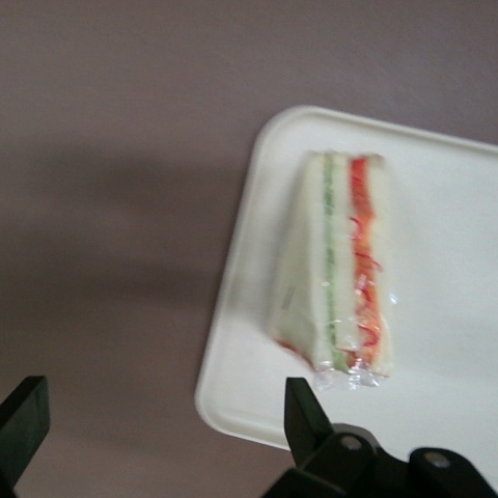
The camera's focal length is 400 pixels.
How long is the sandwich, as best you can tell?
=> approximately 5.9 inches
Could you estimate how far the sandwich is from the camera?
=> approximately 9.0 inches
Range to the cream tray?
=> approximately 11.1 inches
